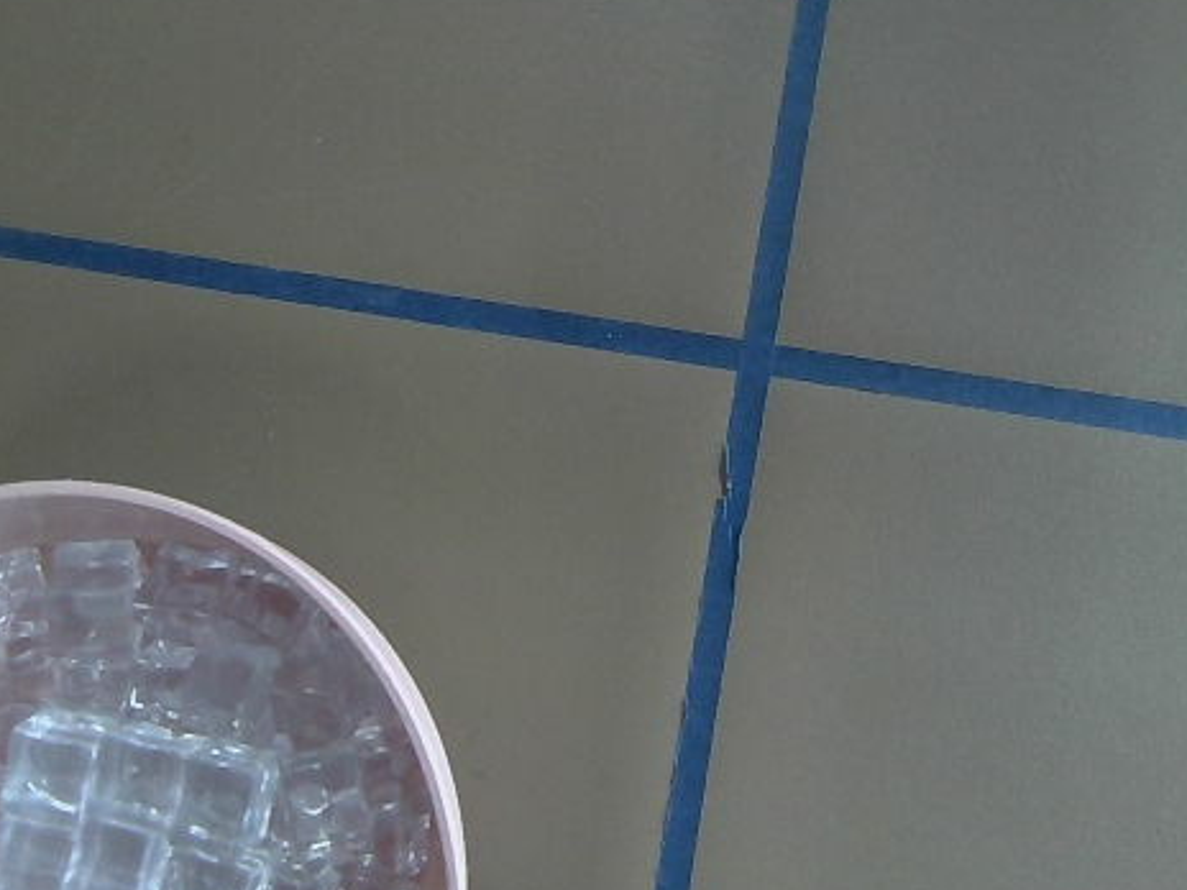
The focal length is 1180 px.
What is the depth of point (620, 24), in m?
0.385
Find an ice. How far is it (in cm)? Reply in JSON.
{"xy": [111, 886], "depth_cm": 31.2}
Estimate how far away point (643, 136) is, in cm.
38.1
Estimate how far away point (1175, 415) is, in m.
0.356
